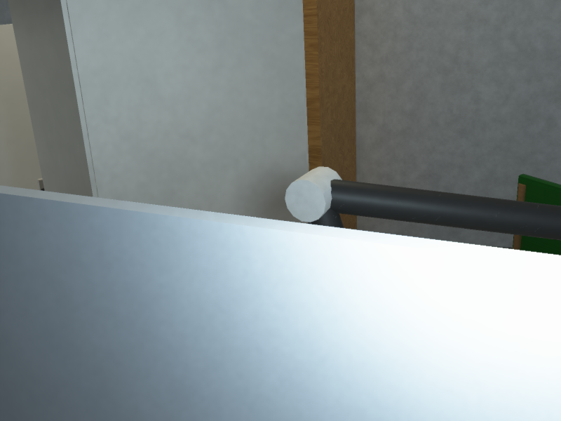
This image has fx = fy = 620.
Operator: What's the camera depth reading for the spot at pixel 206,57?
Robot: Approx. 1056 mm.
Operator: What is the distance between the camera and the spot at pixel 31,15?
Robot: Approx. 1034 mm.
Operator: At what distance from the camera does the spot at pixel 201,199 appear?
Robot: Approx. 1122 mm.
